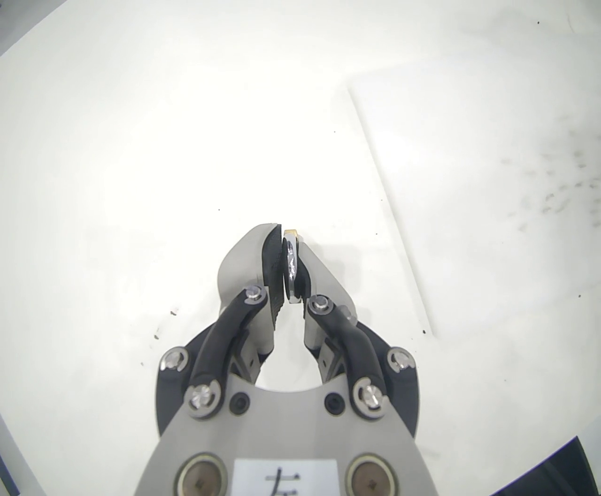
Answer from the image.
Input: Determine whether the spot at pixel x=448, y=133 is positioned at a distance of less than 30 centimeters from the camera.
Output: yes
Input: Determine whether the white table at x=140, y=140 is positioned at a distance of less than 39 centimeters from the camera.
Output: yes
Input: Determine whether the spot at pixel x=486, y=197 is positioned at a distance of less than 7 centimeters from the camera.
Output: no
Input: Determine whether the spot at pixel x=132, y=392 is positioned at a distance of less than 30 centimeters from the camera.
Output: yes
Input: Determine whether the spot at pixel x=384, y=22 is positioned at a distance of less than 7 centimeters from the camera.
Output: no
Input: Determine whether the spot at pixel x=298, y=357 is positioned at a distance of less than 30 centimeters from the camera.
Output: yes
